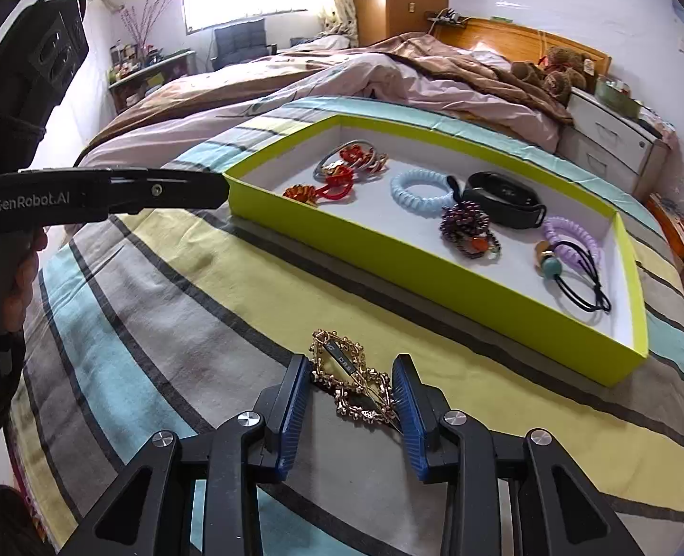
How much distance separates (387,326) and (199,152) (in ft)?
0.996

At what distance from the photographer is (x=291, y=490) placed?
0.090m

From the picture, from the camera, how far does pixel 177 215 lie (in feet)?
0.695

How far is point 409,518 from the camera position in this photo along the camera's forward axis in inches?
3.16

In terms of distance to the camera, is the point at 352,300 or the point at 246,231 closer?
the point at 352,300

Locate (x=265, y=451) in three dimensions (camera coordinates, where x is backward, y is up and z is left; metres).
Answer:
(-0.069, -0.048, 0.022)

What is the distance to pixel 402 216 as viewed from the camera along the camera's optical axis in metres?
0.191

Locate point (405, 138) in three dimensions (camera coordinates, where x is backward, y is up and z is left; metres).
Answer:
(-0.243, 0.129, -0.058)

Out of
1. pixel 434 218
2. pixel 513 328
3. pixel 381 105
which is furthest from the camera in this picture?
pixel 381 105

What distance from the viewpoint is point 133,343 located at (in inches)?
5.30

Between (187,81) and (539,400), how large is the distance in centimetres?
184.3

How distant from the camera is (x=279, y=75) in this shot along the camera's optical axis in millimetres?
745

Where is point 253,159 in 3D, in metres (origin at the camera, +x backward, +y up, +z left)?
(-0.205, 0.091, 0.068)

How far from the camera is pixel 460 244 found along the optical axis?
164 millimetres

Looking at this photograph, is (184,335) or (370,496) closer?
(370,496)

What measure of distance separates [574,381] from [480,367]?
58 mm

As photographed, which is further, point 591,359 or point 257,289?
point 257,289

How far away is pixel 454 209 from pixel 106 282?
250 mm

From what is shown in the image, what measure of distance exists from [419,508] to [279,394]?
7.1 cm

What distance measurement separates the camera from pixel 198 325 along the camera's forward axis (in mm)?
144

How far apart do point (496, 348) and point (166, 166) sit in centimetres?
36.6

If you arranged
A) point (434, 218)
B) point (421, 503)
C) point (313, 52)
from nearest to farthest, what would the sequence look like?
point (421, 503)
point (434, 218)
point (313, 52)

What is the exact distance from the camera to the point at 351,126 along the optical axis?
264 mm
